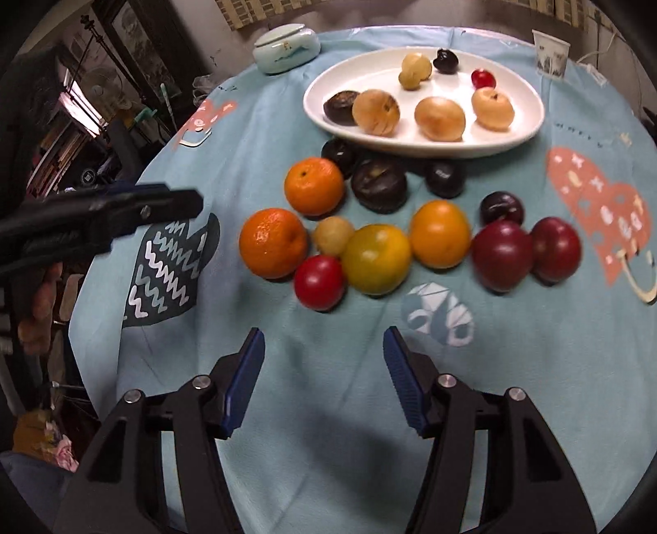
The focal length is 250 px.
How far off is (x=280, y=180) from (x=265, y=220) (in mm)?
87

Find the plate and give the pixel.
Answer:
[530,123]

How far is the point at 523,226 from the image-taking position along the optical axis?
13.5 centimetres

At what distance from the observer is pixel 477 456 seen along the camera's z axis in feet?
0.294

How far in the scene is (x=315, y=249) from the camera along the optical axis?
179 millimetres

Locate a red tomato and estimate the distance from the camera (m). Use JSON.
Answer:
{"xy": [319, 281], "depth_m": 0.141}

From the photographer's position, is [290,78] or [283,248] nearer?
[283,248]

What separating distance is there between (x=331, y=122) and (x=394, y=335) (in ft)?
0.671

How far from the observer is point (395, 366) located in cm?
9.7

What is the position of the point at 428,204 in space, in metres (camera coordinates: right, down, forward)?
(0.059, -0.037, 0.133)

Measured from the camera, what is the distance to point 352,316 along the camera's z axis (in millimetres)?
150

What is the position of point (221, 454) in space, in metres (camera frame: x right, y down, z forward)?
(-0.072, 0.128, 0.128)

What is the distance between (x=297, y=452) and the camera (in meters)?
0.119

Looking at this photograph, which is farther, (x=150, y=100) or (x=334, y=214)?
(x=150, y=100)

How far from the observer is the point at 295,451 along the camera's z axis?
0.394 feet

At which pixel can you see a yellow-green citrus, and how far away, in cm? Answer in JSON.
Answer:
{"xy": [376, 259], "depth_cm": 12.8}

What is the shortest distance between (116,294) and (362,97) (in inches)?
13.73

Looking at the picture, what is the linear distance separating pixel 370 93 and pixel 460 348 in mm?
200

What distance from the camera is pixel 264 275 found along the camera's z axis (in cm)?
15.8

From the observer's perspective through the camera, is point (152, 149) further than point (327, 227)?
Yes
